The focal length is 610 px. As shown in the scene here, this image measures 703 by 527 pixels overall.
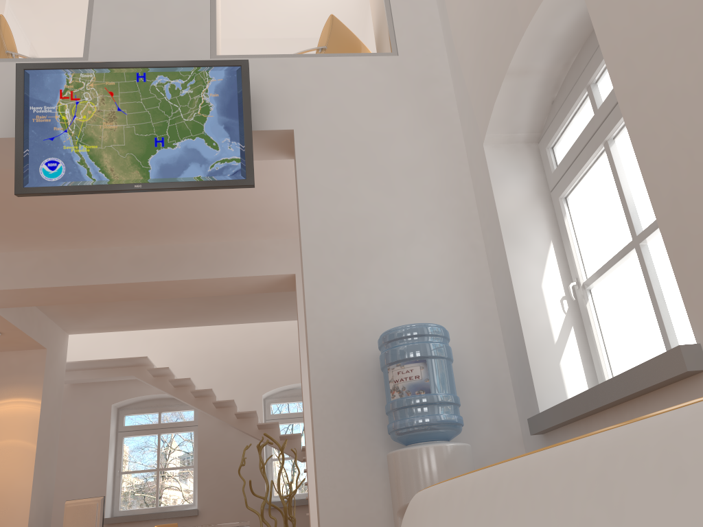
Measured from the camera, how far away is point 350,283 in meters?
3.57

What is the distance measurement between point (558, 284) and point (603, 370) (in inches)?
20.8

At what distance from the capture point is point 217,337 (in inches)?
390

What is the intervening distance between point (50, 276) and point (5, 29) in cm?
260

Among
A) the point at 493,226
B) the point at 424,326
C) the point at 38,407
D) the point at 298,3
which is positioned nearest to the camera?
the point at 424,326

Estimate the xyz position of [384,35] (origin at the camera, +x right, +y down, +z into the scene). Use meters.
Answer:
(0.23, -1.64, 4.39)

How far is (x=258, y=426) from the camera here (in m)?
8.45

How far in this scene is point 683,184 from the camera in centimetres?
187

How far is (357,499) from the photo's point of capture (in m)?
3.10

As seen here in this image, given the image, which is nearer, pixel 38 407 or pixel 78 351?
pixel 38 407

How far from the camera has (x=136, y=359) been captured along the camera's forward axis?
28.3ft

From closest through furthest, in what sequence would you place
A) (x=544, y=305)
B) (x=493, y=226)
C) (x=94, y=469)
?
(x=544, y=305), (x=493, y=226), (x=94, y=469)

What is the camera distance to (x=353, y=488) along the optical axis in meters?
3.12

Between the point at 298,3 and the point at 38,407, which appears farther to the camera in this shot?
the point at 38,407

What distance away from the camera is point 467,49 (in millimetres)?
3877

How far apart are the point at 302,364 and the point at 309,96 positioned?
8.96 ft

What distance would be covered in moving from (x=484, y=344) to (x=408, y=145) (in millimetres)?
1398

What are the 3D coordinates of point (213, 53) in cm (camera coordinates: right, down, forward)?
(-95, -144, 418)

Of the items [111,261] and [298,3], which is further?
[111,261]

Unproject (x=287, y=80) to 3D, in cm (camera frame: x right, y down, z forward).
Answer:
(-44, -124, 413)

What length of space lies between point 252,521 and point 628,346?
282 inches

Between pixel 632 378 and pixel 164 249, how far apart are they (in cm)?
505

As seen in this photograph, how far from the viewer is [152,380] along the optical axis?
29.2 ft
